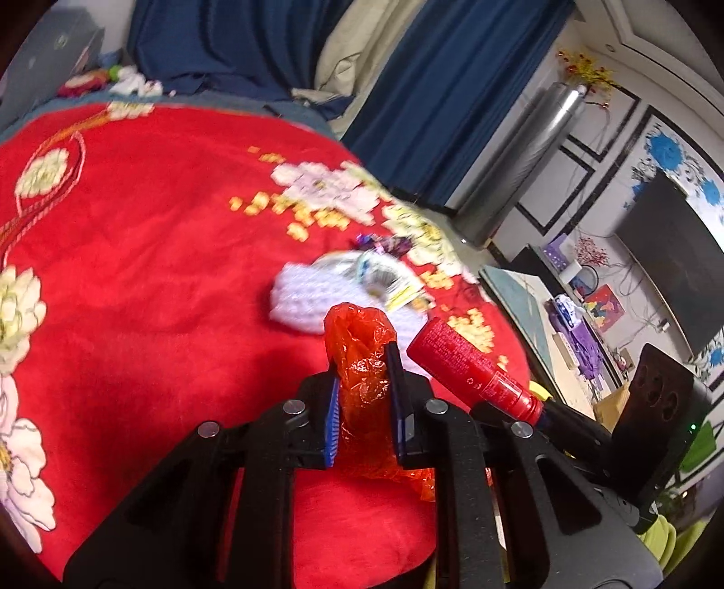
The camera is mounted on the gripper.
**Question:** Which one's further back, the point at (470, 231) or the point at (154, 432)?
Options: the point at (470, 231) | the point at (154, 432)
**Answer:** the point at (470, 231)

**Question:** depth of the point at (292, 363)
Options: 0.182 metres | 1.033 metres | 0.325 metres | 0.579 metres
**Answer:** 0.182 metres

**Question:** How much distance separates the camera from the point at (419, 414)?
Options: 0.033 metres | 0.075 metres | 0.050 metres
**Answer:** 0.075 metres

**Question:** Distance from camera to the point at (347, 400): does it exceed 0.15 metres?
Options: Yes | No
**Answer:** No

